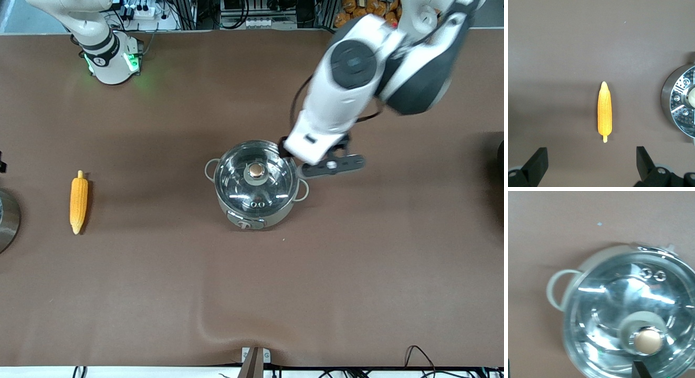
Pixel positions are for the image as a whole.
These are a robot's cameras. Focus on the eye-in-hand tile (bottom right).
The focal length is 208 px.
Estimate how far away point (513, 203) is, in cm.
41.0
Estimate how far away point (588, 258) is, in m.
0.415
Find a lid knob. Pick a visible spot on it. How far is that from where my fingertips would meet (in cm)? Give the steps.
Where the fingertips would meet: pixel (571, 371), depth ≈ 16.4 cm
Lid knob: pixel (648, 341), depth ≈ 27.8 cm
Forward = object depth - fingertip depth = 27.8 - 16.4 = 11.4 cm
Right of the fingertips ≈ 9.6 cm
Down from the fingertips ≈ 0.3 cm
Total distance = √(forward² + right² + down²) = √(11.4² + 9.6² + 0.3²) = 14.9 cm
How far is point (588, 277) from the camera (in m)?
0.313
